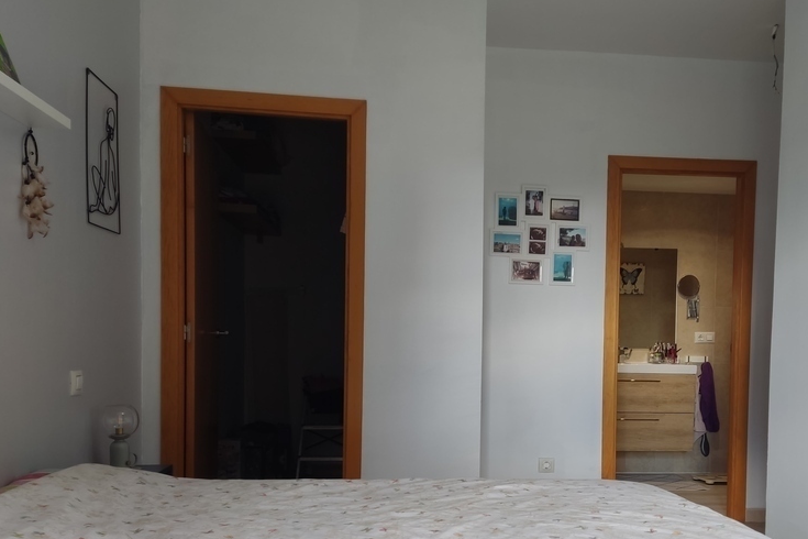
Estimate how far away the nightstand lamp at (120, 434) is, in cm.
284.0
